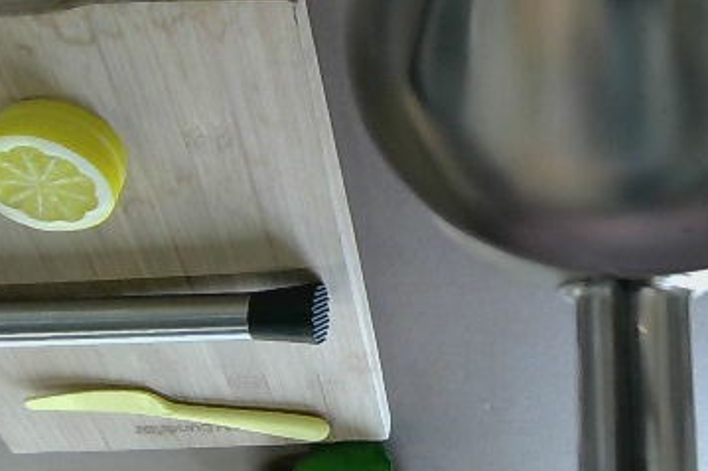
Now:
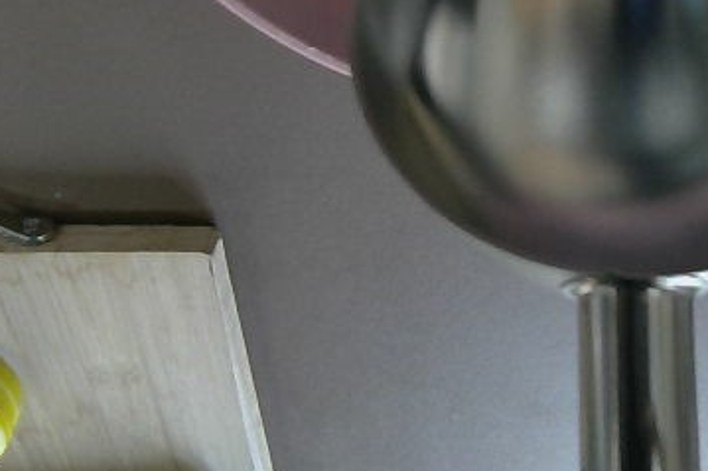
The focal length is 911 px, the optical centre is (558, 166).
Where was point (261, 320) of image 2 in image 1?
[343, 87]
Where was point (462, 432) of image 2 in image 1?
hidden
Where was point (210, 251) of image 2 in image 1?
out of view
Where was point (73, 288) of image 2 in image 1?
[169, 41]
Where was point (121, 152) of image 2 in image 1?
out of view
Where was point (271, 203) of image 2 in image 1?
out of view
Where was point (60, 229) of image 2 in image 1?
out of view
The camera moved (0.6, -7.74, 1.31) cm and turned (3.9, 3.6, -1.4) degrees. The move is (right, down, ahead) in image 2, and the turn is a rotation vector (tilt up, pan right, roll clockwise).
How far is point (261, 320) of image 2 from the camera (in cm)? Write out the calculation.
In image 1: (343, 87)
Lens distortion: small
With the camera's turn undone = (343, 87) rotated by (-3.9, -3.6, 1.4) degrees = (284, 142)
Parallax in y = 142 - 320 = -178 px
Pixels from centre = 142 - 166 = -24 px
Depth = (focal length * move down - pixels from centre * move ahead) / parallax = (911 * (-7.74) - (-24) * 1.31) / (-178) = (-7051.14 - (-31.44)) / (-178) = -7019.7 / (-178) = 39.4 cm
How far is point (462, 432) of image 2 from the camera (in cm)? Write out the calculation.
In image 1: hidden, so can't triangulate
Estimated depth ~ 45.5 cm
